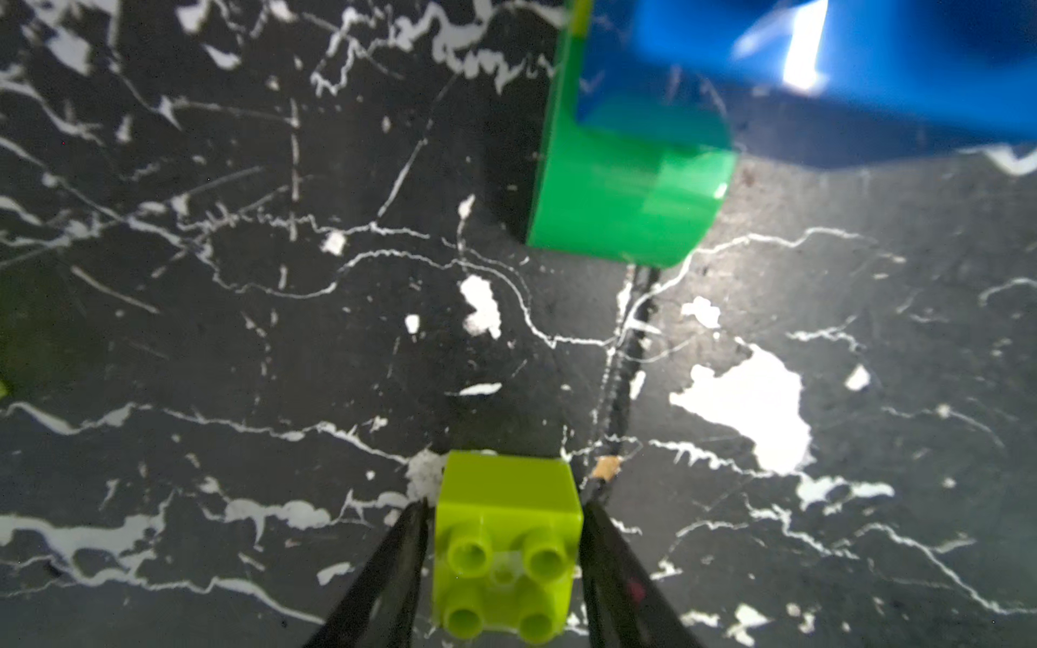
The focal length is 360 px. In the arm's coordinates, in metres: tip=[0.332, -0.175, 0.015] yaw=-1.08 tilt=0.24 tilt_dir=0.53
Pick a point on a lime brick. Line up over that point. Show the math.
Lime brick: at (508, 539)
Going straight down, the gripper lands at: (506, 522)
Error right in the image: about 0.001 m
Error up in the image: about 0.008 m (as if seen from straight overhead; perspective puts the point's pixel below the landing spot)
Image right, in the arm's axes = (cos(yaw), sin(yaw)) = (cos(-1.08), sin(-1.08)) = (0.471, -0.882)
Image up, in the arm's axes = (-sin(yaw), cos(yaw)) = (0.882, 0.471)
Move = error right * image right + error up * image up = 0.001 * (0.471, -0.882) + 0.008 * (0.882, 0.471) = (0.008, 0.003) m
New position = tip + move = (0.332, -0.175) + (0.008, 0.003) = (0.340, -0.172) m
Distance to move = sqrt(0.008^2 + 0.003^2) = 0.009 m
Already lined up (within 0.02 m)? 0.009 < 0.02, so yes
